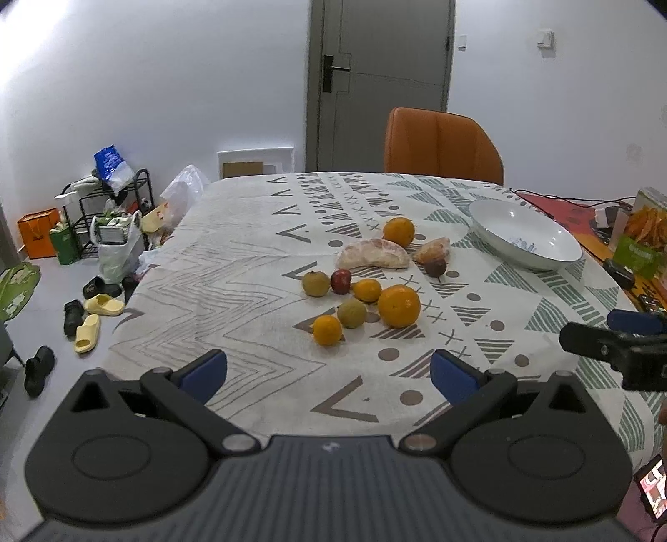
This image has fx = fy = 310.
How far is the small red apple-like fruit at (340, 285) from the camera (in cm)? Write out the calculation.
Physical span ≈ 2.6 cm
Edges: (339, 294), (342, 269)
Span in the image = √((342 − 339)² + (294 − 269)²) = 25 px
Distance from the camera = focal length × physical span / span in the image = 310 × 2.6 / 25 = 32.2 cm
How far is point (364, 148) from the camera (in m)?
1.831
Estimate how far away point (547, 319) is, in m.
0.297
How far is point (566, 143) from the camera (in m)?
0.880
